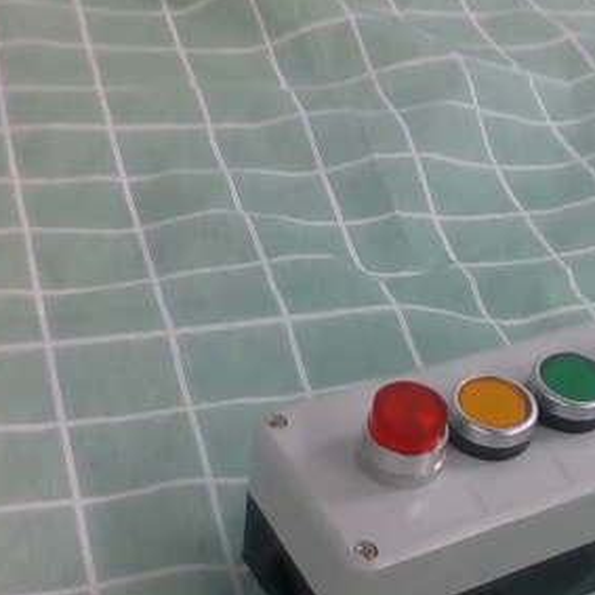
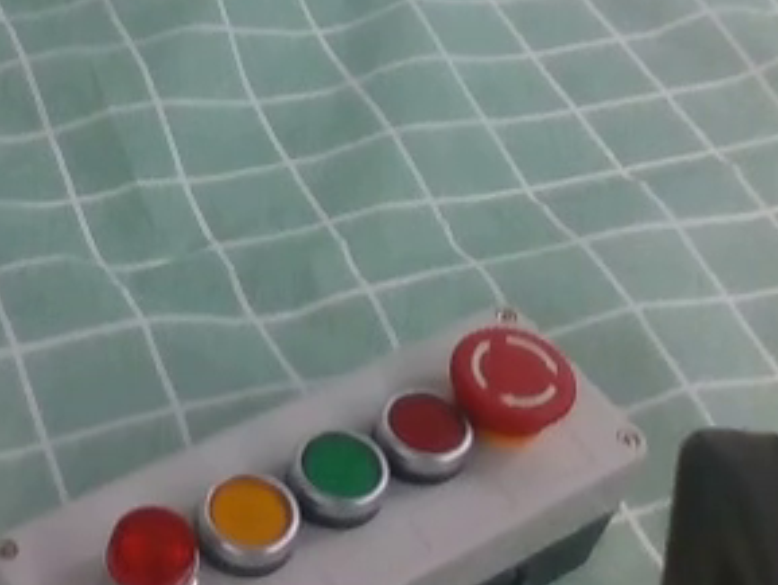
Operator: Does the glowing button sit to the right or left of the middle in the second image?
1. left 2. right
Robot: 1.
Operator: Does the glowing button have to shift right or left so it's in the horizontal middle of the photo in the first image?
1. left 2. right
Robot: 1.
